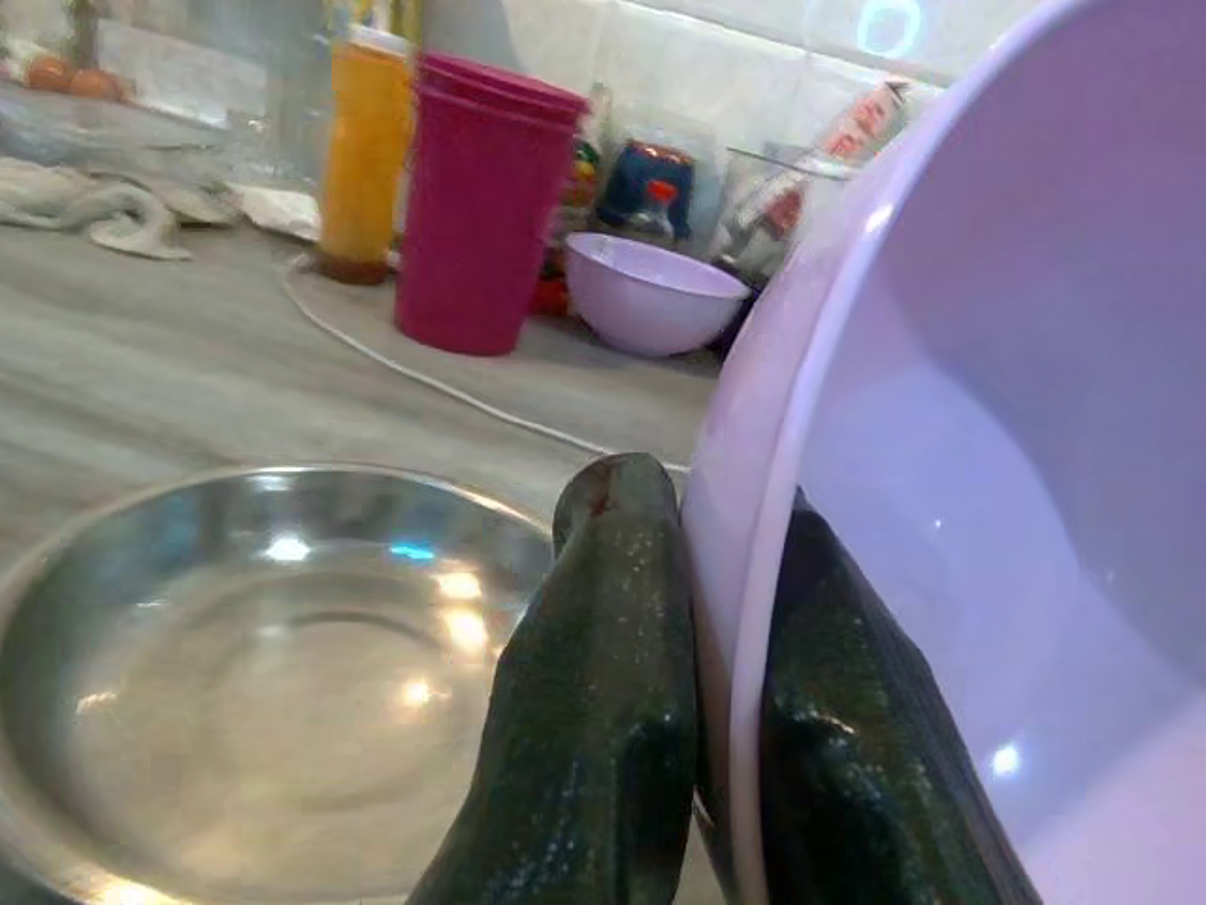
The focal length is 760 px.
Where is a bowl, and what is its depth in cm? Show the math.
Location: (654, 302)
Edge pixels: (568, 277), (727, 324)
Apparent size = sqrt((727 - 568)^2 + (324 - 277)^2) = 166 px
Physical size: about 12.4 cm
Distance from the camera = focal length * physical size / apparent size = 760 * 12.4 / 166 = 56.8 cm
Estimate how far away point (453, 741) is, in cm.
20.6
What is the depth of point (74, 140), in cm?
53.4
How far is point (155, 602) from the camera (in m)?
0.21
